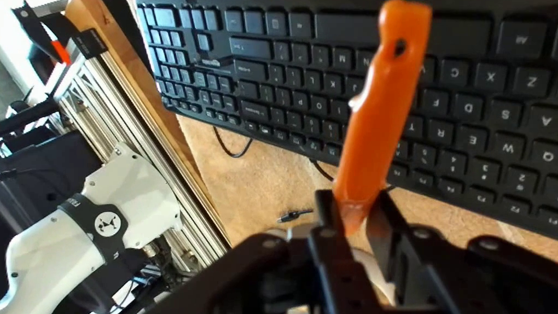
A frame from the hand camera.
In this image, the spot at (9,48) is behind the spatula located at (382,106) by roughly 3354 millimetres.
